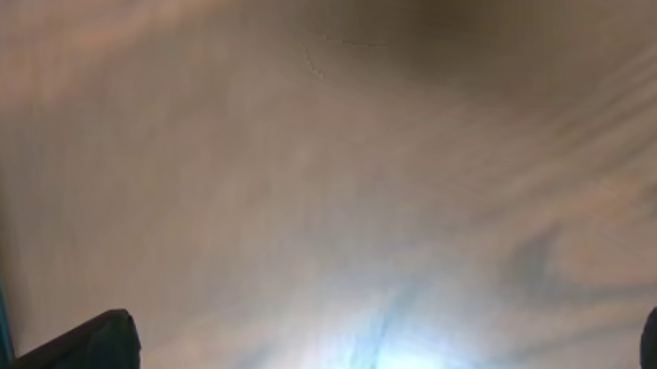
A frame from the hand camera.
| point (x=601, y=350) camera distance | 24.4 centimetres. |
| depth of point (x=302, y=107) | 27.7 centimetres. |
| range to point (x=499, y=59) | 25.4 centimetres. |
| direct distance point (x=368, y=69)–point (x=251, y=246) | 11.2 centimetres. |
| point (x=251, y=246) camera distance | 28.3 centimetres. |
